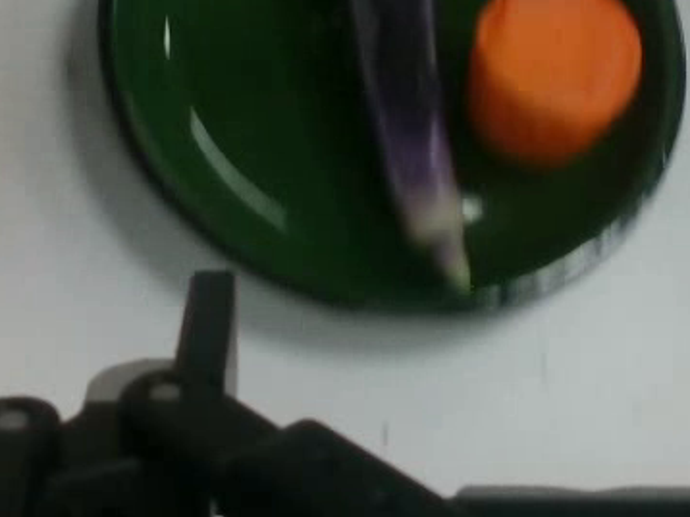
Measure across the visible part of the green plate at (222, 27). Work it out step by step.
Actual size ≈ 22.0 cm
Edge pixels: (98, 35), (682, 57)
Apparent size = √((682 - 98)² + (57 - 35)²) = 584 px
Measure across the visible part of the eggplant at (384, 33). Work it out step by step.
Actual size ≈ 2.9 cm
Edge pixels: (355, 37), (434, 28)
Apparent size = √((434 - 355)² + (37 - 28)²) = 80 px
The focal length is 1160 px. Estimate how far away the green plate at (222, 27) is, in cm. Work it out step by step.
Depth = focal length × actual size / apparent size = 1160 × 22.0 / 584 = 43.7 cm
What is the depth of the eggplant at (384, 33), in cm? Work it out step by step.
Depth = focal length × actual size / apparent size = 1160 × 2.9 / 80 = 42.0 cm
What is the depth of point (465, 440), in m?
0.407
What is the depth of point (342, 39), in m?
0.455
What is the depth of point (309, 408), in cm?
40.3
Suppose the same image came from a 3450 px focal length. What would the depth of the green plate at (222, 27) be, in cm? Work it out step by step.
Depth = focal length × actual size / apparent size = 3450 × 22.0 / 584 = 130.0 cm
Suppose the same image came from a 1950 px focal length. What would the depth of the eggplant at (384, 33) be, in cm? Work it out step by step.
Depth = focal length × actual size / apparent size = 1950 × 2.9 / 80 = 70.7 cm
